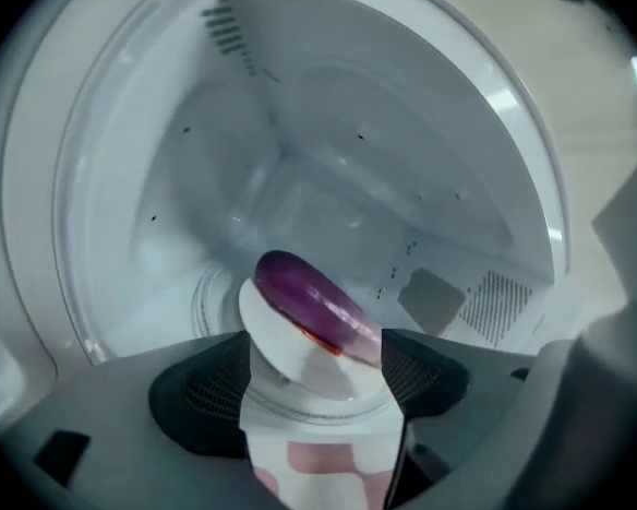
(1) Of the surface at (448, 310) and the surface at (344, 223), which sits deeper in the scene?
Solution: The surface at (344, 223) is deeper.
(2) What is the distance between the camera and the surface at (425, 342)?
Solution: Close to 6.0 cm.
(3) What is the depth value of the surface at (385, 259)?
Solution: Estimated at 32.2 cm.
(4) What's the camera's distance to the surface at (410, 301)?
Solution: 23.9 cm, roughly.
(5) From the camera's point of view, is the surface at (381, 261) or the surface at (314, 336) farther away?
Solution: I'd go with the surface at (381, 261).
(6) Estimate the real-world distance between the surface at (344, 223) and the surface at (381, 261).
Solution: Around 11.3 cm.
